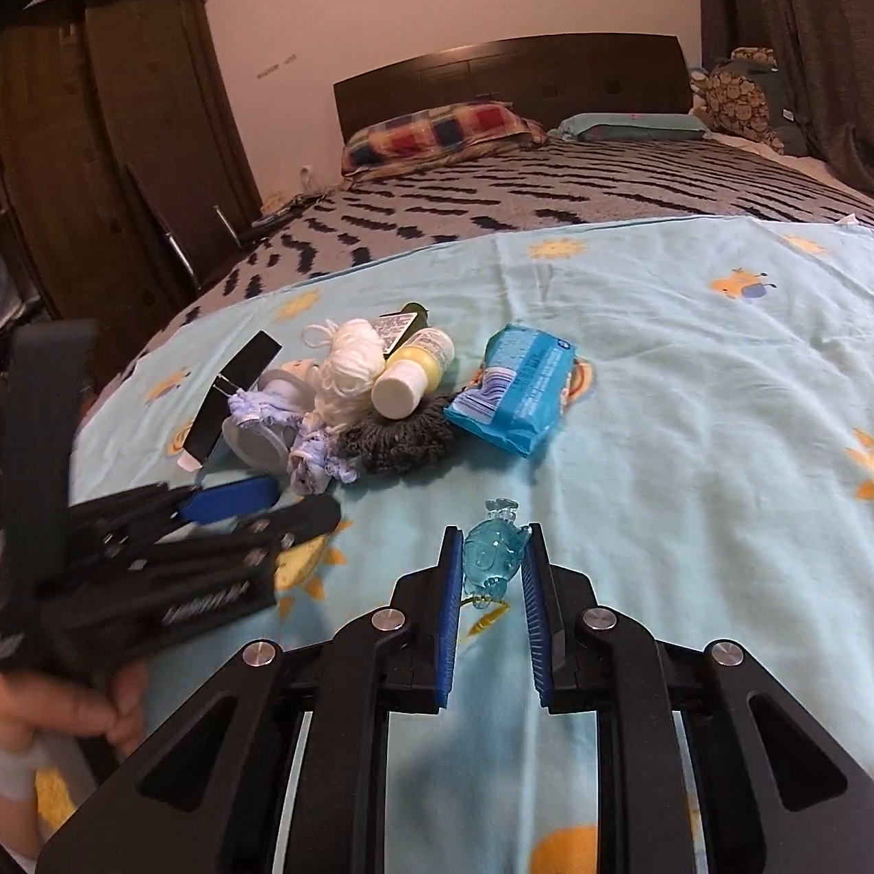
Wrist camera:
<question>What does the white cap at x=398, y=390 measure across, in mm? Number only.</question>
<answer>22</answer>
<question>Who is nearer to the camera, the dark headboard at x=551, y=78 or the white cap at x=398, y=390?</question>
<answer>white cap</answer>
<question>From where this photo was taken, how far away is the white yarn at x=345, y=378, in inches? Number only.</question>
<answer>8.0</answer>
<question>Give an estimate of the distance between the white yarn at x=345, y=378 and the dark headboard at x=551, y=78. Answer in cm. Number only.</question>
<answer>177.2</answer>
